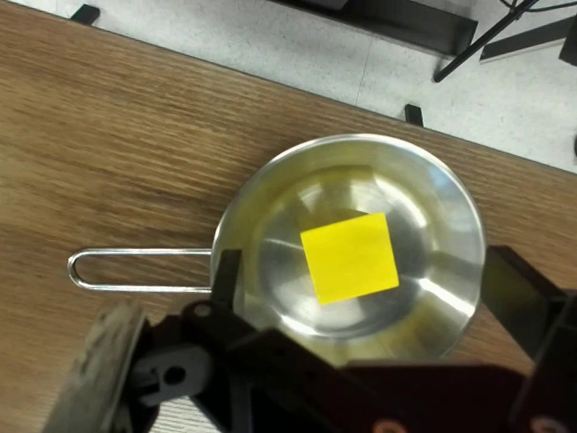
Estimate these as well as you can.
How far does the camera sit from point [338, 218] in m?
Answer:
Around 0.227 meters
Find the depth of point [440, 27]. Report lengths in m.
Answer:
Around 0.850 meters
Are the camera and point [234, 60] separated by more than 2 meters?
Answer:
Nope
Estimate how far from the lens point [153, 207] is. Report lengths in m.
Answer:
Around 0.227 meters
